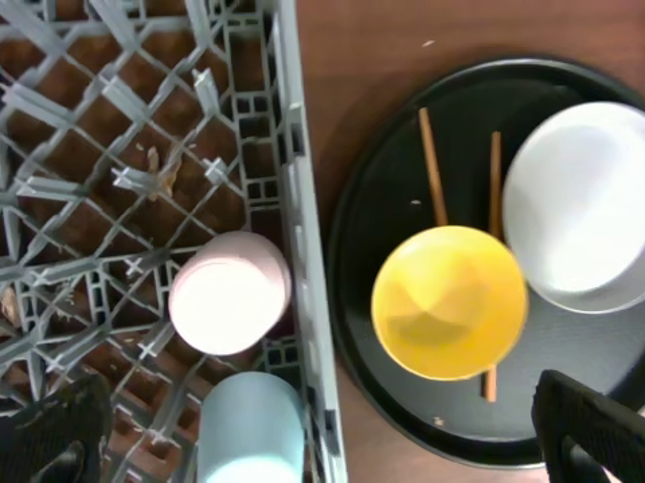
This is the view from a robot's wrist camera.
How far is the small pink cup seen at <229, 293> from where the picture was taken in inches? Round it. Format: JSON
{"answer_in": 9}
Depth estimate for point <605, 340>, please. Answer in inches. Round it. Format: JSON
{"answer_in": 16}
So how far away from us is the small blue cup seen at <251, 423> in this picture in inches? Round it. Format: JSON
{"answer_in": 10}
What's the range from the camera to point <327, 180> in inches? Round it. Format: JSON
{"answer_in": 14}
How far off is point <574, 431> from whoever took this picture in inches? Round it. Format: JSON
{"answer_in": 3}
